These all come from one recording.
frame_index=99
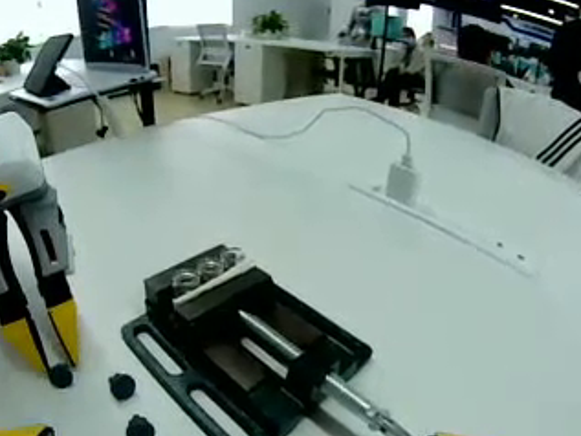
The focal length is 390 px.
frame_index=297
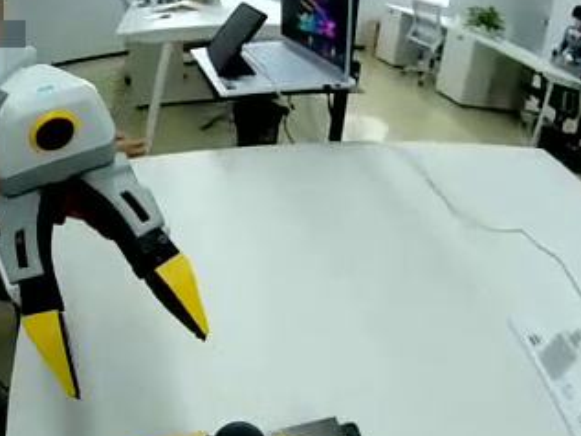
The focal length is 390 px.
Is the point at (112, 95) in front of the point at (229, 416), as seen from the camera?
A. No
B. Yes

A

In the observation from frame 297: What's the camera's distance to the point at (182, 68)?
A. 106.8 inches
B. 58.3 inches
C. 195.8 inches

A

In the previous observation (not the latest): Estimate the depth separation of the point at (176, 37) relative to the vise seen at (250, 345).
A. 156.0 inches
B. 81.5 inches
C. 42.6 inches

A

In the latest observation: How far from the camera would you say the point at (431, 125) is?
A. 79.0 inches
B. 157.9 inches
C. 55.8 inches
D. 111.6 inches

D

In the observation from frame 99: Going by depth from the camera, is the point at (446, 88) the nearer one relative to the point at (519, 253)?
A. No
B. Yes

A

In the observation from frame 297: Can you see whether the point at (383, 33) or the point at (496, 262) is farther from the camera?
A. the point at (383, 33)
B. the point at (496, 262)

A

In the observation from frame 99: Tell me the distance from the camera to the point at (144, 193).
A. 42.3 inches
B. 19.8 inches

B

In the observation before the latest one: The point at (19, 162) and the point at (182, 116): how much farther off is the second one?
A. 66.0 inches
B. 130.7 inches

B

